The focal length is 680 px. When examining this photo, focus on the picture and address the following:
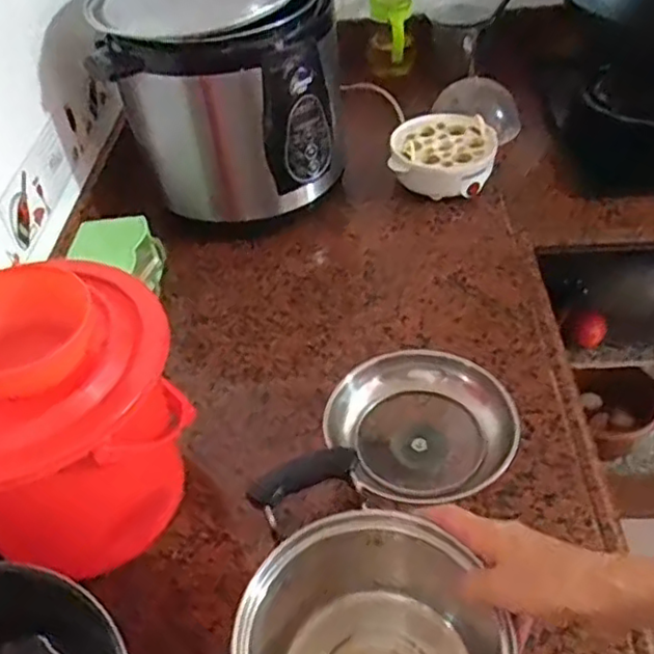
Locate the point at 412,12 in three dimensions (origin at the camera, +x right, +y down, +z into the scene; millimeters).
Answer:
(140, -512, 1114)

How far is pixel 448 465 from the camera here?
2.077ft

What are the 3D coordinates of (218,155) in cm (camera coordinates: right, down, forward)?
(-14.0, -22.2, 88.2)

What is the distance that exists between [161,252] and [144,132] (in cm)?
14.9

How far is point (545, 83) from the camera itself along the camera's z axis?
3.630 feet

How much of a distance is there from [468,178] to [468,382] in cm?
37.0

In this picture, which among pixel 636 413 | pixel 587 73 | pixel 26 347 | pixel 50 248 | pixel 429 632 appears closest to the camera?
pixel 26 347

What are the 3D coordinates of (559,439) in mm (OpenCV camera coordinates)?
(229, 111, 674)

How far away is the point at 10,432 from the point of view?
19.19 inches

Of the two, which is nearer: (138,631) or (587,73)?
(138,631)

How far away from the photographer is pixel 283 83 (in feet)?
2.54

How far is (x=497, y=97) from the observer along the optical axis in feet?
3.37

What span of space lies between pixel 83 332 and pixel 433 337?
40.3cm

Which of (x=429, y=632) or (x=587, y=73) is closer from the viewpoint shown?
(x=429, y=632)

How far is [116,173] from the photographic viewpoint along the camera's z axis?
90.4 cm

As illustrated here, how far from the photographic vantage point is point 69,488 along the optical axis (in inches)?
20.20

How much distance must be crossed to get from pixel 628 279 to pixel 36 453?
38.48 inches

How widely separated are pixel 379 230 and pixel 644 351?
1.708 ft

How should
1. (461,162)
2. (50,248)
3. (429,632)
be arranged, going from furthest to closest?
(461,162) → (50,248) → (429,632)

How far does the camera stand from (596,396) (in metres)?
1.38

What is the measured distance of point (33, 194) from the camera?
0.78m

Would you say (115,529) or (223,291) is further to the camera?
(223,291)

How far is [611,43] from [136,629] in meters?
0.91
